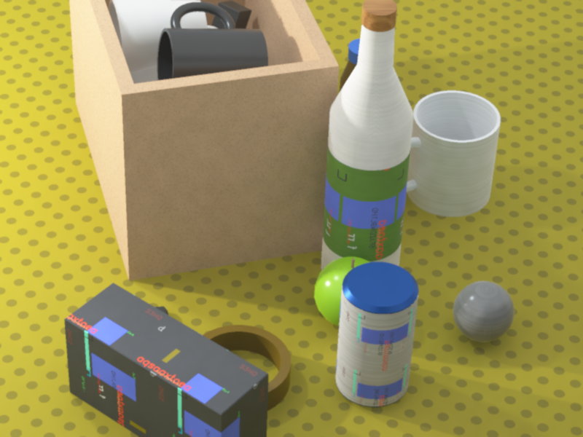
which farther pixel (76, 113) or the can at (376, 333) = pixel (76, 113)
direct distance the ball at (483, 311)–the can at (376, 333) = 0.14 m
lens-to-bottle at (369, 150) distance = 1.50 m
